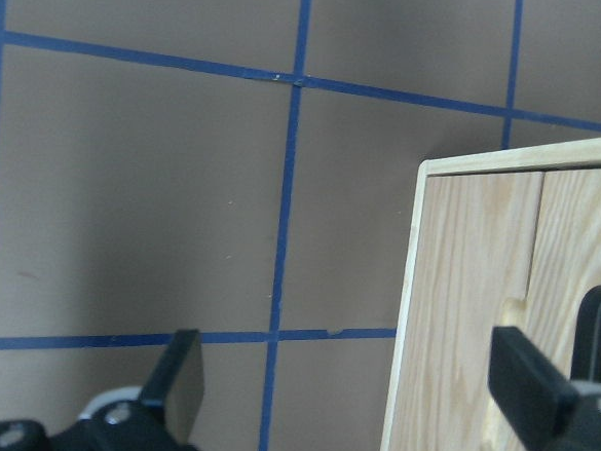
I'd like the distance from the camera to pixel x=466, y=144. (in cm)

48.5

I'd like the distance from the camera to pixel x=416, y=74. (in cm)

46.4

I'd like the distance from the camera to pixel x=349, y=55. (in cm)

44.2

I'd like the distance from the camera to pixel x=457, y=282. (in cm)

39.8

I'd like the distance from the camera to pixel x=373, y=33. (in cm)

44.8

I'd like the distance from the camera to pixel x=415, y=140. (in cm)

46.8

